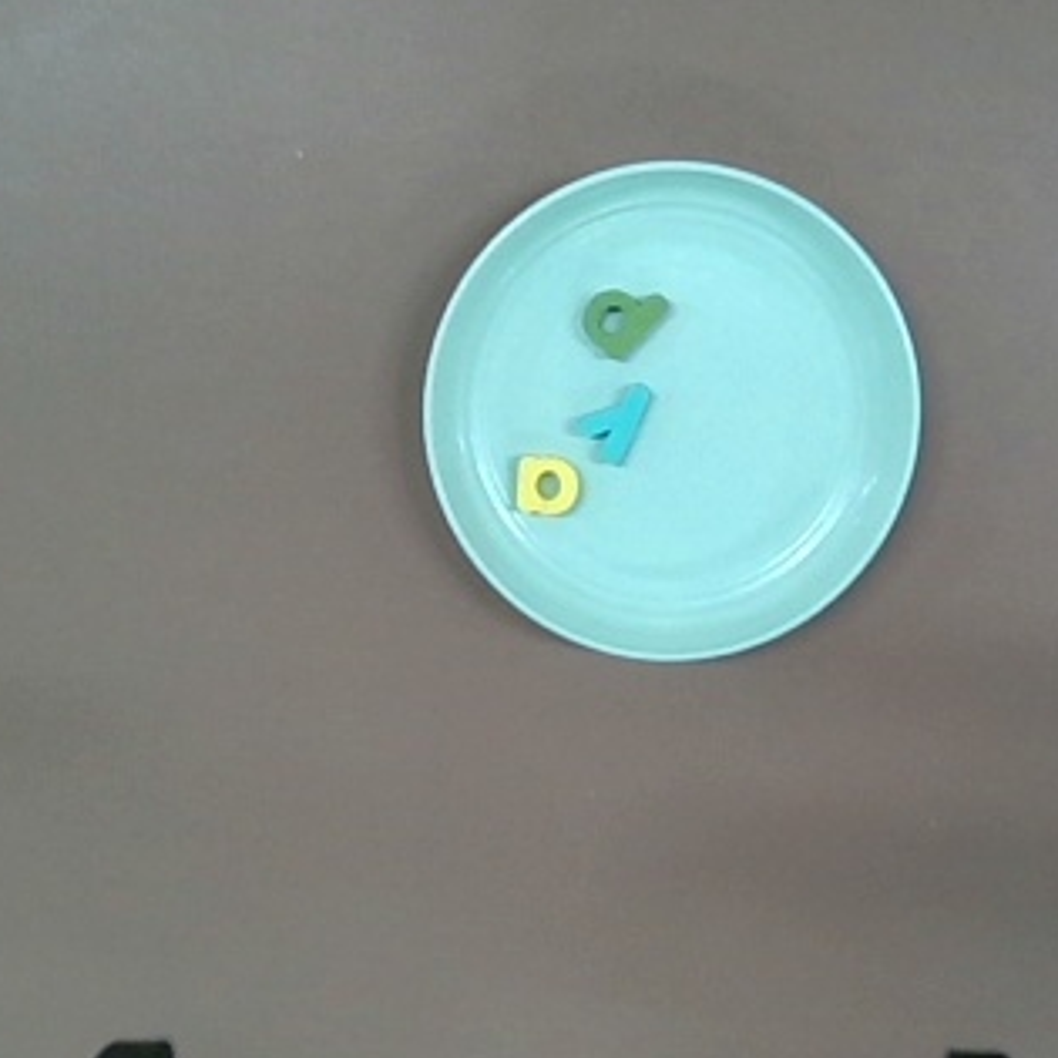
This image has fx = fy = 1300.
Please check if the blue plate at (757, 492)'s width goes beyond 400 mm. (yes/no)
Answer:
no
